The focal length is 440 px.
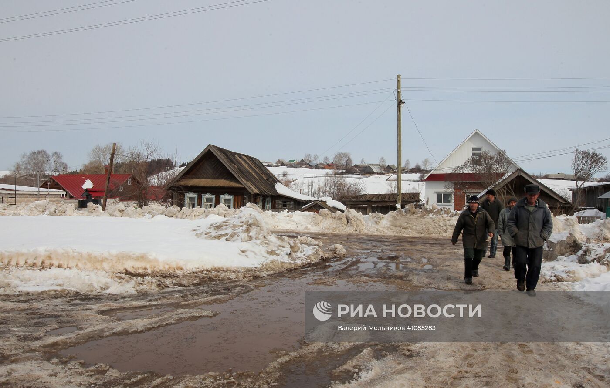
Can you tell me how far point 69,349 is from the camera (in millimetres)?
4582

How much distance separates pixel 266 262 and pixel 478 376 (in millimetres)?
6732

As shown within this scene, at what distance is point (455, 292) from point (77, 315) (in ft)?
19.1

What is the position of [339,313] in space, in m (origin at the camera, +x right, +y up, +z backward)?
(0.48, -1.67, -6.15)

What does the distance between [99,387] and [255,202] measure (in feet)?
103

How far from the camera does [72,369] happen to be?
404 cm

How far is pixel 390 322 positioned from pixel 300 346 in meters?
1.46

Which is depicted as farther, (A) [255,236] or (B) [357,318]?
(A) [255,236]

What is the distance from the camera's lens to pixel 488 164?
3269 cm

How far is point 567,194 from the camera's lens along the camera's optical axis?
55.2 meters

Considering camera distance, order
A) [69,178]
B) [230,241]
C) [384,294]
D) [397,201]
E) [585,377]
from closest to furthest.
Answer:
[585,377] < [384,294] < [230,241] < [397,201] < [69,178]

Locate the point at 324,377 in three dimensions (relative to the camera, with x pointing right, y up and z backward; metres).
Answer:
(0.18, -1.67, -4.02)

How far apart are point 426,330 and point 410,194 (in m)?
34.4

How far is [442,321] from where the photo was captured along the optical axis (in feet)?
19.0

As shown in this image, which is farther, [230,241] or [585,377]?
[230,241]

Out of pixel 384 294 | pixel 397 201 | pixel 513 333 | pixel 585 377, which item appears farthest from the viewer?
pixel 397 201

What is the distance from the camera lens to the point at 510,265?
1016 cm

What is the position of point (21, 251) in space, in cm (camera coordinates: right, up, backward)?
(-554, -112, -865)

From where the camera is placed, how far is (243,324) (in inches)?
226

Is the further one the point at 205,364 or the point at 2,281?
the point at 2,281

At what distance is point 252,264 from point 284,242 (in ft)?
7.23

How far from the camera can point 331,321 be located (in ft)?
19.1

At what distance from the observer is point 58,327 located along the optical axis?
210 inches
